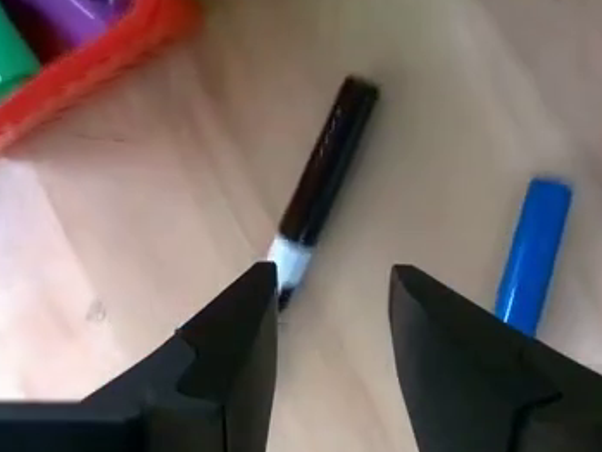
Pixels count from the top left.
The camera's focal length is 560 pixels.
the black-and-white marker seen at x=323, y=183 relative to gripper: Left 0.2 centimetres; up 0.9 centimetres; forward 4.3 centimetres.
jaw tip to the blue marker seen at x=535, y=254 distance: 5.5 centimetres.
